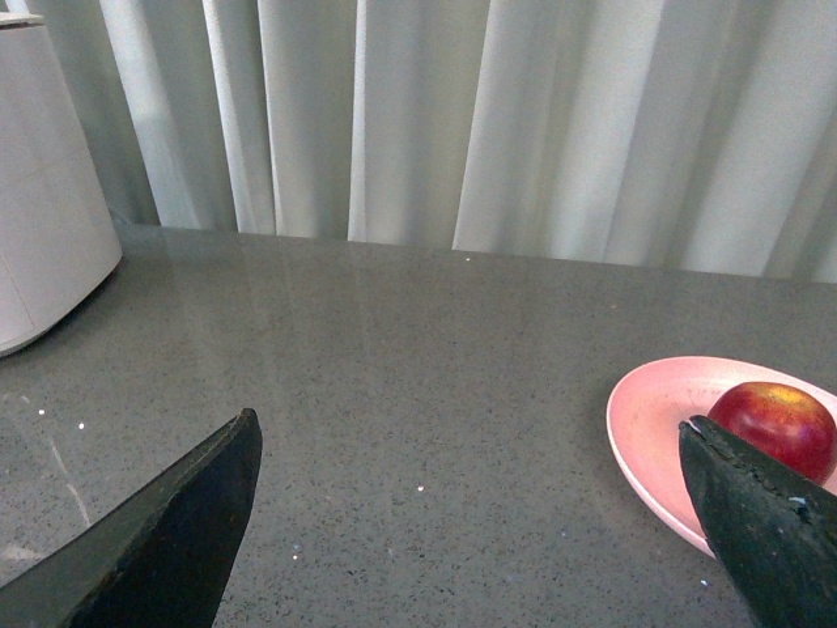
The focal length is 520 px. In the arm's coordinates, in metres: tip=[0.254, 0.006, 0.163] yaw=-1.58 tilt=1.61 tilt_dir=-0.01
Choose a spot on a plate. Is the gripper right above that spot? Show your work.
Plate: pixel (661, 393)
Going straight down, the gripper lands: below the picture
Offset right in the picture ≈ 0.214 m
Offset up in the picture ≈ 0.299 m
Picture right, in the arm's axes = (cos(yaw), sin(yaw)) = (cos(-1.58), sin(-1.58)) = (-0.009, -1.000)
Picture up, in the arm's axes = (-sin(yaw), cos(yaw)) = (1.000, -0.009)
Move = offset right * picture right + offset up * picture up = 0.214 * (-0.009, -1.000) + 0.299 * (1.000, -0.009) = (0.297, -0.217) m
Goal = tip + move = (0.254, 0.006) + (0.297, -0.217) = (0.551, -0.211) m
Length of the move = sqrt(0.297^2 + (-0.217)^2) = 0.368 m
Lined up (within 0.02 m)? 0.368 >= 0.02, so no
